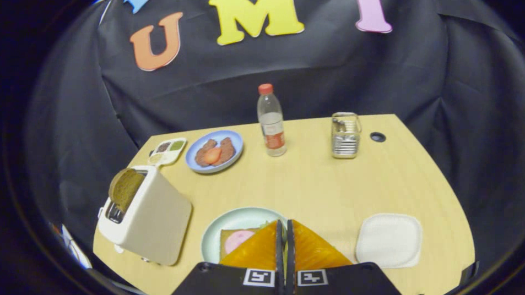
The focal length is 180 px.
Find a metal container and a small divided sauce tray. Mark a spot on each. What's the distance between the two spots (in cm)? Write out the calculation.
Metal container: at (345, 135), depth ~ 44.7 cm
Small divided sauce tray: at (167, 151), depth ~ 57.2 cm
Offset in the image plane ~ 61.9 cm
Depth offset = 57.2 - 44.7 = 12.5 cm
Straight-line distance = sqrt(offset in the image plane**2 + depth offset**2) = sqrt(61.9**2 + 12.5**2) = 63.1 cm
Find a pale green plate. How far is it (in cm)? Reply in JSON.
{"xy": [239, 217], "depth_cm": 33.9}
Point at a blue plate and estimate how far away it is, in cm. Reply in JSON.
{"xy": [214, 152], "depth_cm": 51.9}
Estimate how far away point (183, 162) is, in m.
0.540
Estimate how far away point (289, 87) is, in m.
0.717
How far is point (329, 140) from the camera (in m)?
0.547
